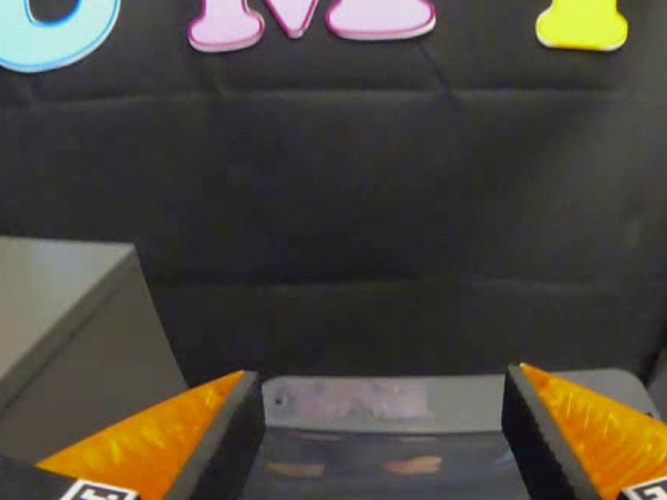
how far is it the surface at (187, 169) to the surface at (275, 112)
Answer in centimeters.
17.0 centimeters
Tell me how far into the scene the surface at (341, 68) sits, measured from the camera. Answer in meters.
0.642 meters
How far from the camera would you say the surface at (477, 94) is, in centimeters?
64.6 centimeters
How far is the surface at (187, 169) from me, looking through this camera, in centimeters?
73.2 centimeters
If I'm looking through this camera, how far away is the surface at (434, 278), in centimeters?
79.7 centimeters
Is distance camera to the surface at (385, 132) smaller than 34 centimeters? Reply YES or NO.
NO
